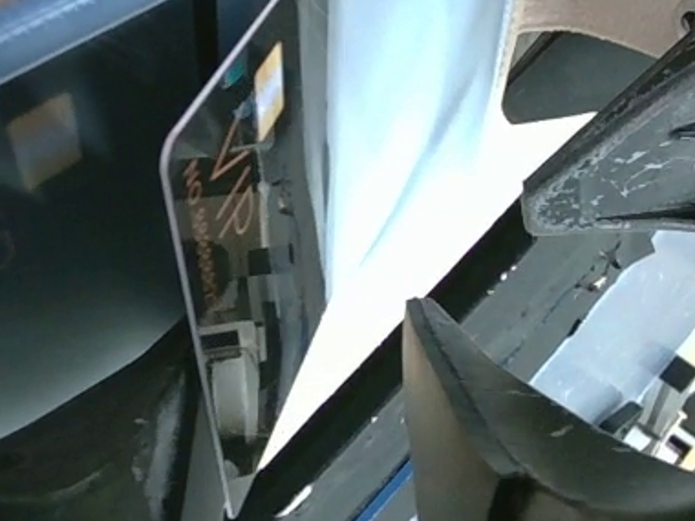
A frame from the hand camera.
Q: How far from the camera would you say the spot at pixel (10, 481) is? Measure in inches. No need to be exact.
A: 3
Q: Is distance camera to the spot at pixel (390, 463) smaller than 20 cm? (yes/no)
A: No.
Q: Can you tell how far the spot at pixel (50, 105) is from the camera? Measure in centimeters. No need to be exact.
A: 9
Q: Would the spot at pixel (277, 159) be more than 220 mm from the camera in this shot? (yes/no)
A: No.
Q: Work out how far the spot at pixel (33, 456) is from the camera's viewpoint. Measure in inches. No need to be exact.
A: 3
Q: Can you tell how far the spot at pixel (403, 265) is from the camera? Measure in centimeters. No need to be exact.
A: 22
